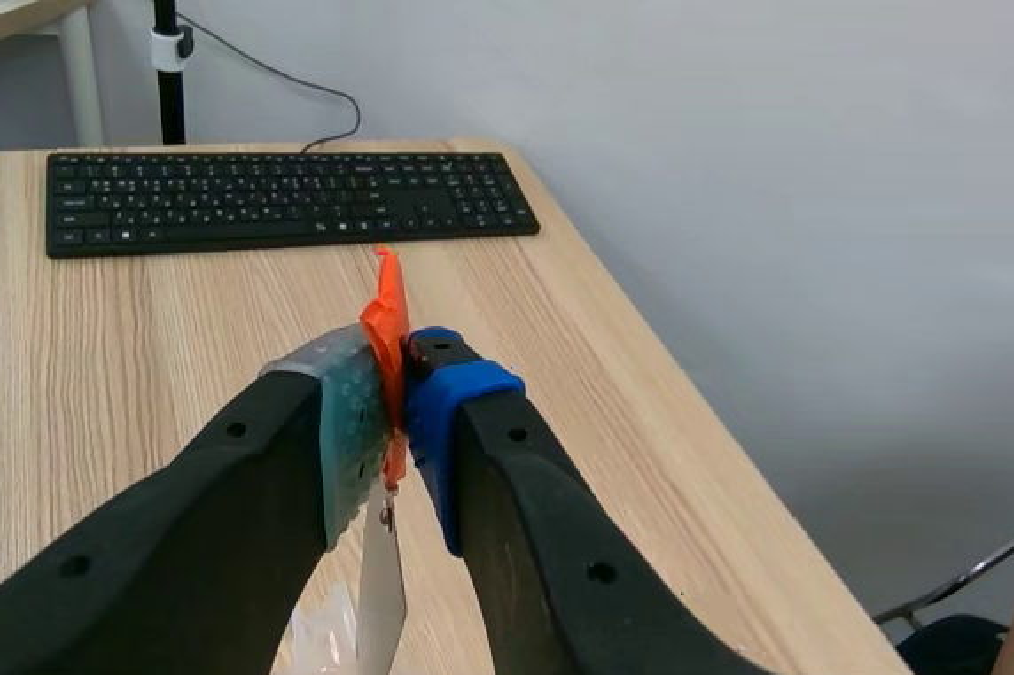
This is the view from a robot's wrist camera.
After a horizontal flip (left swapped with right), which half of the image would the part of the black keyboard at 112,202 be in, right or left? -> right
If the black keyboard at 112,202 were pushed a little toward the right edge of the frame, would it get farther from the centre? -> no
